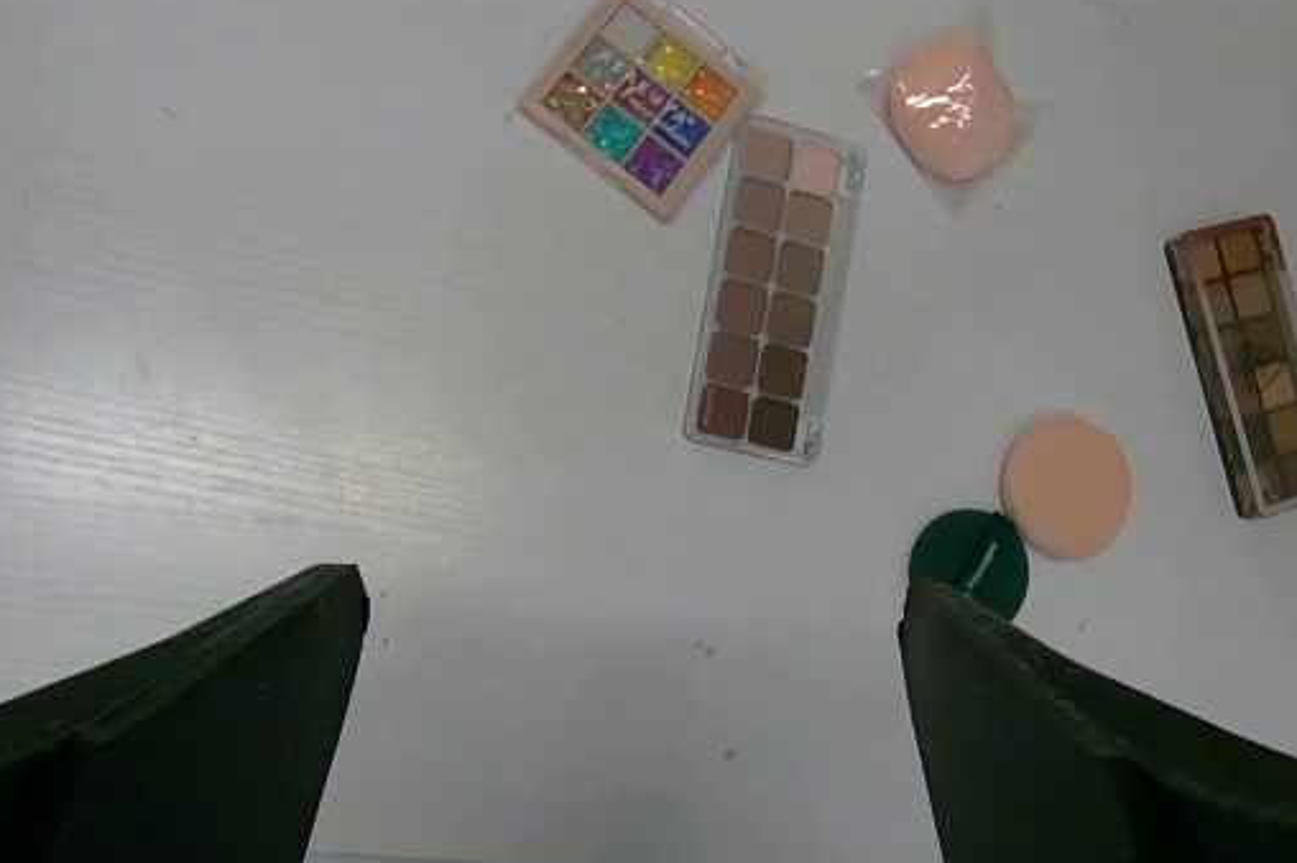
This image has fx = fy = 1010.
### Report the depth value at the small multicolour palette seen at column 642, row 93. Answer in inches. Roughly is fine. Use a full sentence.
The camera is separated from the small multicolour palette seen at column 642, row 93 by 15 in.

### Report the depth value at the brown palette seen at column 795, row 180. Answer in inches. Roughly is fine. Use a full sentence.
The camera is separated from the brown palette seen at column 795, row 180 by 16 in.

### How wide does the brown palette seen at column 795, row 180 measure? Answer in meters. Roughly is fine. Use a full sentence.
Measured across, the brown palette seen at column 795, row 180 comes to 0.05 m.

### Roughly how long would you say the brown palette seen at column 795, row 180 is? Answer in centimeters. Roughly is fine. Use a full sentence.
The object referred to as the brown palette seen at column 795, row 180 is roughly 13 cm long.

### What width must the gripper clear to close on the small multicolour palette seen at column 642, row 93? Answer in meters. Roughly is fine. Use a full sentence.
The small multicolour palette seen at column 642, row 93 is roughly 0.07 m across.

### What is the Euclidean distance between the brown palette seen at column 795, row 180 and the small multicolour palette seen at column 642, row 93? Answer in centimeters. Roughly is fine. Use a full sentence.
The 3D distance between the brown palette seen at column 795, row 180 and the small multicolour palette seen at column 642, row 93 comes to 7 cm.

